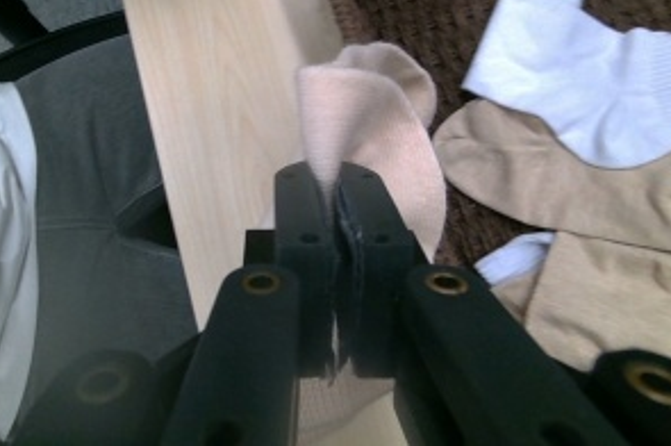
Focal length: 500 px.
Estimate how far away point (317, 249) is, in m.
0.080
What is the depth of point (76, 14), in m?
1.278
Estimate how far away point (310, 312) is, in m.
0.081
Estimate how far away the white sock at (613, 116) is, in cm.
29.4
